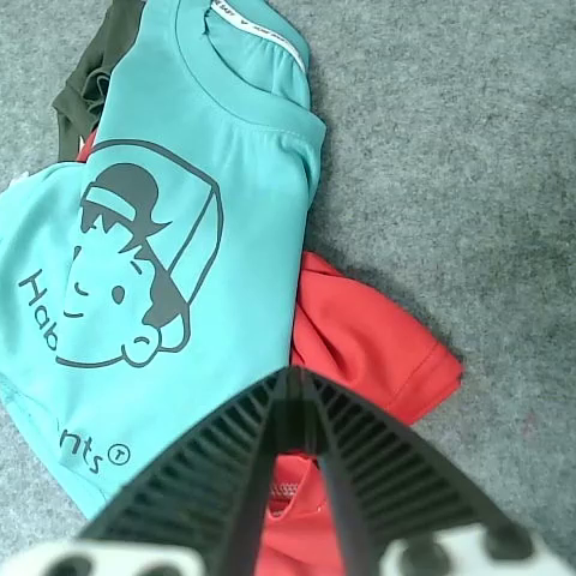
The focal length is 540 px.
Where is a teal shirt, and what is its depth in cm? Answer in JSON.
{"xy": [132, 273], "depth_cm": 29.2}
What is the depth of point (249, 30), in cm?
32.5
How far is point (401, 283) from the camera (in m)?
0.300
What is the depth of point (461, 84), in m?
0.315
